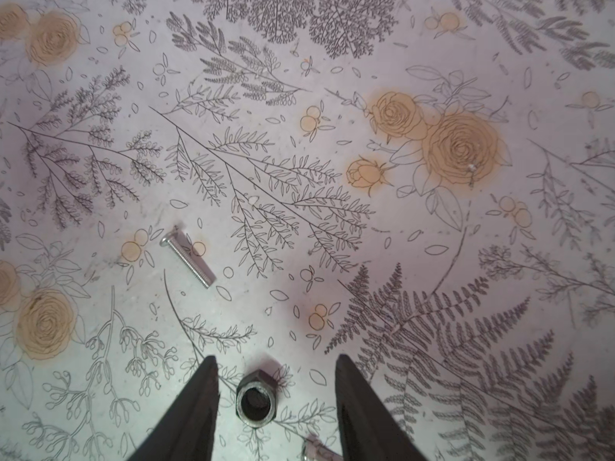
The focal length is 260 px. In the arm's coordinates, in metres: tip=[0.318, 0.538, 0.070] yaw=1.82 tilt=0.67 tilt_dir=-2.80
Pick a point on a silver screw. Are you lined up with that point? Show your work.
Silver screw: pixel (169, 241)
Where the gripper would land, going straight down: (284, 343)
Offset right in the image ≈ -0.066 m
Offset up in the image ≈ 0.053 m
Image right, in the arm's axes = (cos(yaw), sin(yaw)) = (cos(1.82), sin(1.82)) = (-0.247, 0.969)
Image up, in the arm's axes = (-sin(yaw), cos(yaw)) = (-0.969, -0.247)
Move = offset right * image right + offset up * image up = -0.066 * (-0.247, 0.969) + 0.053 * (-0.969, -0.247) = (-0.035, -0.077) m
Target = tip + move = (0.318, 0.538) + (-0.035, -0.077) = (0.283, 0.461) m
Distance to move = sqrt((-0.035)^2 + (-0.077)^2) = 0.085 m
Lined up (within 0.02 m)? 0.085 >= 0.02, so no
